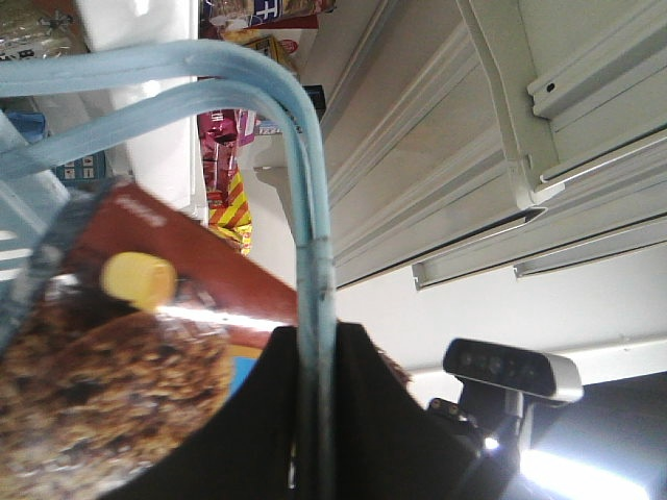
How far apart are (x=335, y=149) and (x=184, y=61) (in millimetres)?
906

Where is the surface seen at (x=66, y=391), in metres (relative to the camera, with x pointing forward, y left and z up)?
(0.149, 0.074, -0.046)

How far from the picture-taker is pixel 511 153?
1.411 ft

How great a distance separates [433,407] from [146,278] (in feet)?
0.874

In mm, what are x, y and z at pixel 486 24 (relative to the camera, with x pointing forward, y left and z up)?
(439, -139, 176)

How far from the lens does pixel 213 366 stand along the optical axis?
0.170 m

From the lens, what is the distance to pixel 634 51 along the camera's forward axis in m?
0.343

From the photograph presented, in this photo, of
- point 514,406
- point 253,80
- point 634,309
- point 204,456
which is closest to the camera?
point 204,456

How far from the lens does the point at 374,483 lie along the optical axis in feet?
0.236

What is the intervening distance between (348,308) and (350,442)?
137.8 centimetres

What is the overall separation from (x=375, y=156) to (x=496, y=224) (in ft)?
1.114

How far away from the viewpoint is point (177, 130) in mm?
247

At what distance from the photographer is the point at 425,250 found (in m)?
0.658

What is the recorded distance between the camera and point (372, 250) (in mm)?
887

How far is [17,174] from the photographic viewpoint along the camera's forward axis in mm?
183

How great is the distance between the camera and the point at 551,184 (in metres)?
0.416

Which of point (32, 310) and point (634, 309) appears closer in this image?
point (32, 310)

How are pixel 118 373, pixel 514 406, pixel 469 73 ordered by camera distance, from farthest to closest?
pixel 469 73, pixel 514 406, pixel 118 373

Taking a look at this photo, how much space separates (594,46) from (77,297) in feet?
1.232

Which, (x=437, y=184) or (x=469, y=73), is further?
(x=437, y=184)

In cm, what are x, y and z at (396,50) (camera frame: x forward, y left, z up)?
(71.1, -10.2, 24.9)

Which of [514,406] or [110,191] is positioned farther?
[514,406]

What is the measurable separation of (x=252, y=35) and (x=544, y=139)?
0.373 metres
